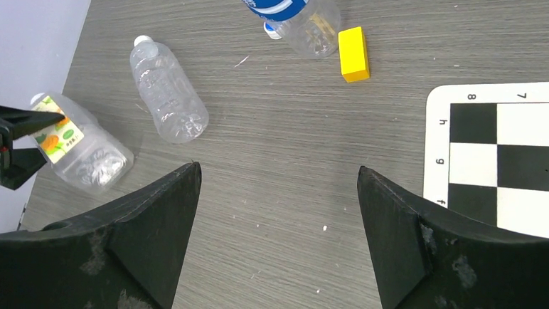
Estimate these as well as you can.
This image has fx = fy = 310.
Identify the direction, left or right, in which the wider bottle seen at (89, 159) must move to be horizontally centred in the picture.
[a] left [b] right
[b] right
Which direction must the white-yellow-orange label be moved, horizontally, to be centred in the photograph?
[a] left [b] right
[b] right
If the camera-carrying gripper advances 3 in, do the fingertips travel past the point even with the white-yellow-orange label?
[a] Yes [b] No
[b] No
